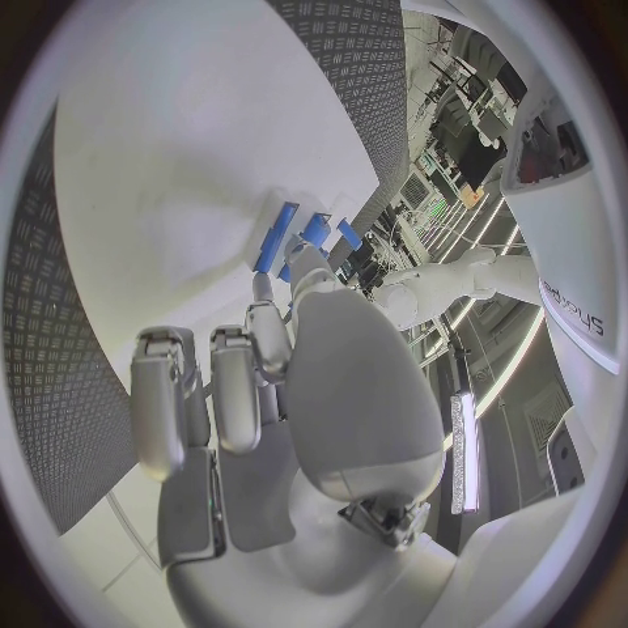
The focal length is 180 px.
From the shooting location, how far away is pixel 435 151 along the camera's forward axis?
6.806 feet

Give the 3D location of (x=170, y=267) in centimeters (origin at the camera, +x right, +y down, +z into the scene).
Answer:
(-8.1, -2.2, 8.4)

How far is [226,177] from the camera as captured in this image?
7.6 cm

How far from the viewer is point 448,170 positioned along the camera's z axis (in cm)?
216.4

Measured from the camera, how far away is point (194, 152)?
0.054m

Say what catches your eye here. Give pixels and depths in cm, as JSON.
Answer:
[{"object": "board", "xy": [170, 157], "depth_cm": 4.7}, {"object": "block", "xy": [278, 236], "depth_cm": 12.2}]

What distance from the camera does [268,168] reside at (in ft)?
0.304

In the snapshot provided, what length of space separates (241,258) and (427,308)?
40.6 cm

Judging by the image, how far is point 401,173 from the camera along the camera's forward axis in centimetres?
39.3

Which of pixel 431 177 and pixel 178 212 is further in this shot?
pixel 431 177

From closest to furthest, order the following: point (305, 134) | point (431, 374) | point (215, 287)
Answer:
point (305, 134), point (215, 287), point (431, 374)

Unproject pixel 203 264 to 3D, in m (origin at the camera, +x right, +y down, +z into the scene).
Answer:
(-0.072, -0.026, 0.105)

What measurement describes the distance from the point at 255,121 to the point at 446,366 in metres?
3.275

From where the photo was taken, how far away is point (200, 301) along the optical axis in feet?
0.423

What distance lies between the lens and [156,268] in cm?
7.5

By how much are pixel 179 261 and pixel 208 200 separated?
3.4 cm

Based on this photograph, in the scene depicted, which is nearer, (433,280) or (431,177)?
(433,280)

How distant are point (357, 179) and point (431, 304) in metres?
0.301
